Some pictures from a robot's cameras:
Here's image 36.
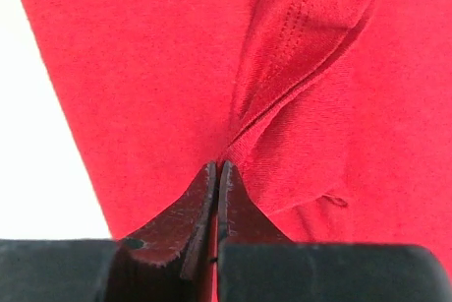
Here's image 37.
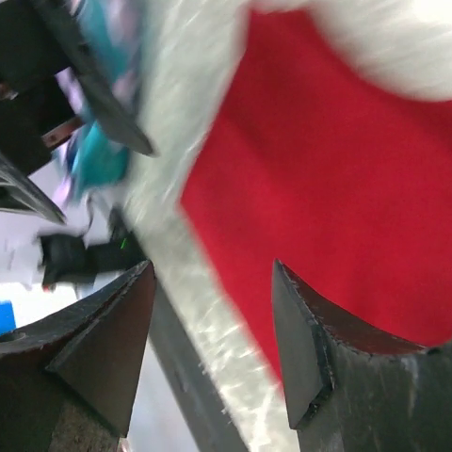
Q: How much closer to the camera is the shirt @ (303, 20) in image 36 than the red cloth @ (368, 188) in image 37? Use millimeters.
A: 56
